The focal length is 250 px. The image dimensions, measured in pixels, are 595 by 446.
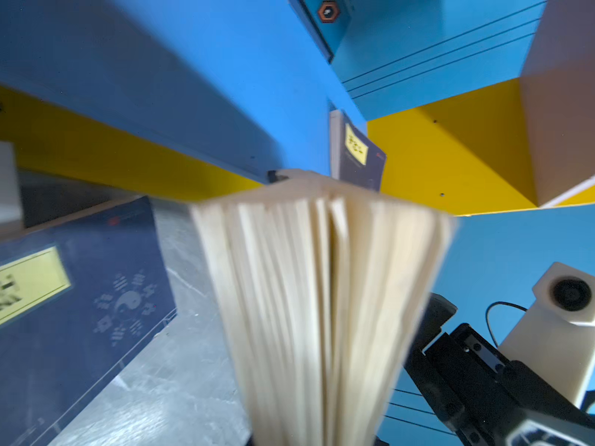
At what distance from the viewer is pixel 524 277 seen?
24.17 inches

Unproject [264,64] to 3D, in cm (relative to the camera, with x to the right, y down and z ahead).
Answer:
(-2.9, -13.5, 22.7)

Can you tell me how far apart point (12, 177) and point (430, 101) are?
85.4cm

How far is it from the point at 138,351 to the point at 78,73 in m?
0.222

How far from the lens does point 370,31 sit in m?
0.518

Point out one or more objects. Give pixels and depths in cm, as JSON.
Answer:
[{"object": "grey floor", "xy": [176, 385], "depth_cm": 9.0}, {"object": "navy book", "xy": [76, 309], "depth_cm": 19.3}, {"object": "yellow side panel", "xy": [462, 154], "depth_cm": 41.2}]

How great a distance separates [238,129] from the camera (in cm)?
19.2

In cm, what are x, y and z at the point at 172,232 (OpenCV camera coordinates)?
(-14.3, 1.0, 29.5)

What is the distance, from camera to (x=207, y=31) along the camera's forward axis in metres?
0.174

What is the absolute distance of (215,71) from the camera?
0.583 ft

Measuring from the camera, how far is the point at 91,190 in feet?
0.763

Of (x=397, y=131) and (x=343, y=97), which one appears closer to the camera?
(x=343, y=97)

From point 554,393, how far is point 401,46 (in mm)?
624

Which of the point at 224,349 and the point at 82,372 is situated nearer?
the point at 82,372

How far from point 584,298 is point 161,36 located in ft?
0.983

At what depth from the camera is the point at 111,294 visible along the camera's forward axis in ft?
0.710

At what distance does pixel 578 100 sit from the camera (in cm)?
22.8

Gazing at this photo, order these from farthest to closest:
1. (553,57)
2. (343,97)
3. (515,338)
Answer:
(343,97), (553,57), (515,338)
